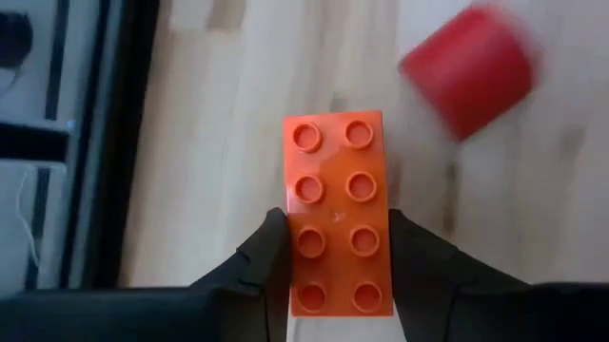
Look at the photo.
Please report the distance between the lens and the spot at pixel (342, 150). Maybe 9.7 centimetres.
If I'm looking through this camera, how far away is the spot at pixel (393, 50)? 11.2 centimetres.
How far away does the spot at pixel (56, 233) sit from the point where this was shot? Close to 13.2 centimetres.
